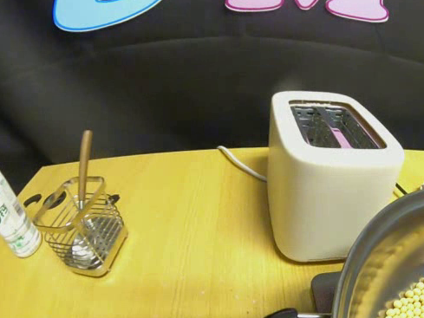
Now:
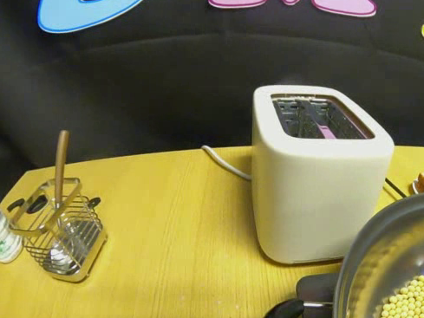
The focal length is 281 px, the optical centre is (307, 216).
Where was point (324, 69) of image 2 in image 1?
[337, 74]
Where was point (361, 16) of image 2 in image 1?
[374, 22]
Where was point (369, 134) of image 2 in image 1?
[382, 143]
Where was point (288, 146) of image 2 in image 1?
[305, 153]
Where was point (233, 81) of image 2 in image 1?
[249, 83]
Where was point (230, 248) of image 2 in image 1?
[247, 246]
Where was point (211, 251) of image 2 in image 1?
[229, 249]
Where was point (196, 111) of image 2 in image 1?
[212, 112]
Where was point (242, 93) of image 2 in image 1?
[257, 95]
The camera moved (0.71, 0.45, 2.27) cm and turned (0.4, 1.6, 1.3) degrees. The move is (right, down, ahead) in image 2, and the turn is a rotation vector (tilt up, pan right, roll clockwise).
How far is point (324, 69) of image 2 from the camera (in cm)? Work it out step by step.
Match in image 1: (337, 74)
Lens distortion: too large to triangulate
Depth by eye ≈ 55.7 cm
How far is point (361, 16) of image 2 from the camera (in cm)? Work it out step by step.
Match in image 1: (374, 22)
Lens distortion: too large to triangulate
Depth by eye ≈ 46.2 cm
